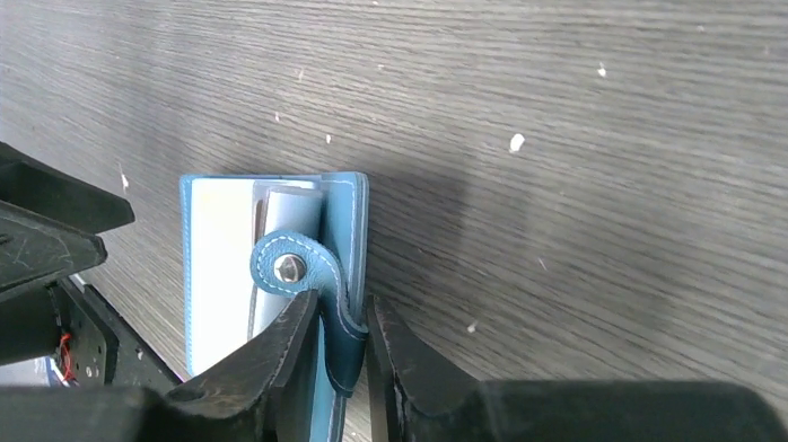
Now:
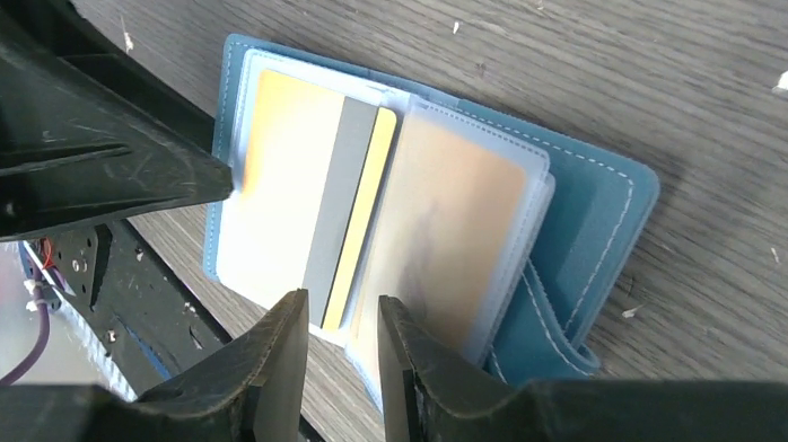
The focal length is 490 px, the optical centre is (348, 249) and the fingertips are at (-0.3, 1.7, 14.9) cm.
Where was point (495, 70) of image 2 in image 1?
[355, 164]
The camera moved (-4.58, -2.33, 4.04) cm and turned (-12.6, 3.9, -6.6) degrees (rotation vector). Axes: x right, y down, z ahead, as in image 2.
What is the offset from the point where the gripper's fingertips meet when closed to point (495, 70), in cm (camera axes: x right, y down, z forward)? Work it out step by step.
Same point in image 1: (355, 164)
Lens distortion: small
With the camera's turn undone = (355, 164) rotated by (12.6, -3.9, 6.6) degrees = (338, 46)
Parallax in x = 338 - 495 = -157 px
Pixels from centre = 338 - 348 = -10 px
Depth = (focal length × move right - pixels from centre × move ahead) / parallax = (490 × (-4.58) - (-10) × 4.04) / (-157) = (-2244.2 - (-40.4)) / (-157) = -2203.8 / (-157) = 14.0 cm
Right of the camera = (x - centre x) × depth / focal length = (495 - 348) × 14.0 / 490 = 4.2 cm
Down from the camera = (y - centre y) × depth / focal length = (70 - 249) × 14.0 / 490 = -5.1 cm
Offset = (right, down, depth) - fingertips = (4.2, -5.1, 14.0) - (-0.3, 1.7, 14.9) = (4.5, -6.8, -0.9) cm
Between the fingers? no
